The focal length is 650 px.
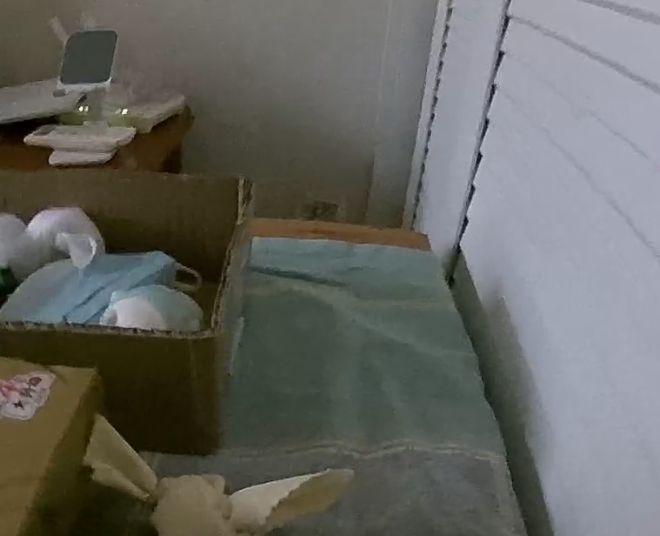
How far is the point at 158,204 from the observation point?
13.20 inches

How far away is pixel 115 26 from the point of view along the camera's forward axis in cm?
86.1

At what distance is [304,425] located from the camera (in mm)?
269

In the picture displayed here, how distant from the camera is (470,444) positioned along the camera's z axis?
268 millimetres

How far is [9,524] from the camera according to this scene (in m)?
0.147

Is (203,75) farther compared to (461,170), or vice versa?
(203,75)

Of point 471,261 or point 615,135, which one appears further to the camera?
point 471,261

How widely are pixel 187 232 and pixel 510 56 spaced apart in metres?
0.229

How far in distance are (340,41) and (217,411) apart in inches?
29.46

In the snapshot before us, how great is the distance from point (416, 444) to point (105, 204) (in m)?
0.204

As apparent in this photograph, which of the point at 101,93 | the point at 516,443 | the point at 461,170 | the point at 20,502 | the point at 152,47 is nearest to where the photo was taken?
the point at 20,502

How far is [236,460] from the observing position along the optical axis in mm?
247

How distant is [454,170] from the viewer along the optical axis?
1.628 ft

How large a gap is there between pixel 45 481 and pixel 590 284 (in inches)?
8.43

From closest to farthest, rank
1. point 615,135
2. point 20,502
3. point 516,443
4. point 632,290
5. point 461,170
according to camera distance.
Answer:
point 20,502, point 632,290, point 615,135, point 516,443, point 461,170

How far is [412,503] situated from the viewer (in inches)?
9.12

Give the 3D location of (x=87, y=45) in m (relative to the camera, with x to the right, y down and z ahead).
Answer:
(-0.275, -0.269, 0.689)

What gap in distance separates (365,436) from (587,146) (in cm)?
15.9

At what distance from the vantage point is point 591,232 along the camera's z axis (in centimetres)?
25.4

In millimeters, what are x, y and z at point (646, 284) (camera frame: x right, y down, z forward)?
(108, 2, 204)

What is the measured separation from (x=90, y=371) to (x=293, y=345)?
129 mm

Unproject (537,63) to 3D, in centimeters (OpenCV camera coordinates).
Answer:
(11.4, -11.8, 33.9)

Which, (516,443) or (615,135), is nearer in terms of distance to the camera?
(615,135)
